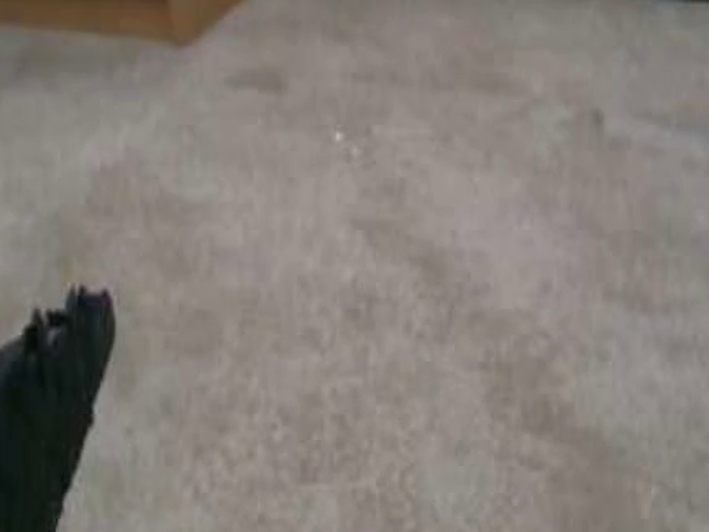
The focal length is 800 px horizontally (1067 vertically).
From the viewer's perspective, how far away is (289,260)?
64.4 centimetres

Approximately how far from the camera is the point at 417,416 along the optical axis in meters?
0.506

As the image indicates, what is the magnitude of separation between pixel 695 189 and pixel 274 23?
1.883ft

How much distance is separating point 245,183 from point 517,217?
249mm

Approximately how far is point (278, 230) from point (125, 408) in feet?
0.667

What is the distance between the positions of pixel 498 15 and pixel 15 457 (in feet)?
3.435

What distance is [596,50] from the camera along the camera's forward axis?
3.213ft

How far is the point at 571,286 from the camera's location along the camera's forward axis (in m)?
0.607

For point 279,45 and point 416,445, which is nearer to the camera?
point 416,445

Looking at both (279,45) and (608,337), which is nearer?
(608,337)

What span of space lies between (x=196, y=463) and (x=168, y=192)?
0.978 feet

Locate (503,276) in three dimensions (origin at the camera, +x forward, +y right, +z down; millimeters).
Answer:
(621, 116, 7)

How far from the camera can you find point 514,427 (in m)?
0.495

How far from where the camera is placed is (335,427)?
0.500m

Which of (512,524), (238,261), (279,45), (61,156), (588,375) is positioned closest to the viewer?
(512,524)

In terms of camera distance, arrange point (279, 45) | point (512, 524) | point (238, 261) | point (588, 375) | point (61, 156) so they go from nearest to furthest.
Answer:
point (512, 524)
point (588, 375)
point (238, 261)
point (61, 156)
point (279, 45)

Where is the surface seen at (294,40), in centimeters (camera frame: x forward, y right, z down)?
(102.8, -7.5, -21.2)

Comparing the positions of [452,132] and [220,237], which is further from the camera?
[452,132]

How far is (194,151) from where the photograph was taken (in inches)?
31.26

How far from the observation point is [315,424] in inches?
19.70

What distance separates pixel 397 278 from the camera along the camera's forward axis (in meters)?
0.621

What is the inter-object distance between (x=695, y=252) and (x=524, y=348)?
18.5cm

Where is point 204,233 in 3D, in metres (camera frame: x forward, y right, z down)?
(0.677, -0.125, -0.019)
